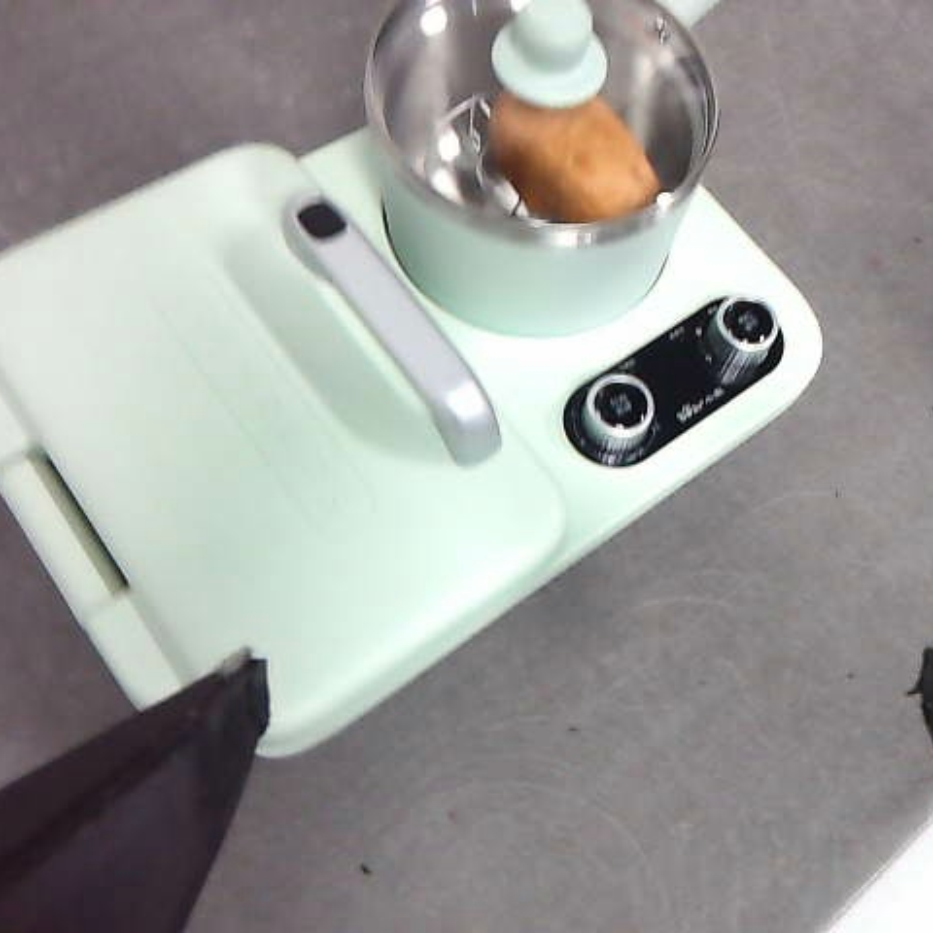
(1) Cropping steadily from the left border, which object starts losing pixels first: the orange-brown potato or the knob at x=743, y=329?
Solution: the orange-brown potato
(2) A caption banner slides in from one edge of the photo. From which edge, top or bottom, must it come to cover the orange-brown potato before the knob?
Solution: top
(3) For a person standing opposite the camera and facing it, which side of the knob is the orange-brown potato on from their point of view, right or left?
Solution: right
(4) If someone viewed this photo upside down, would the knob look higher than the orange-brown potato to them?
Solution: yes
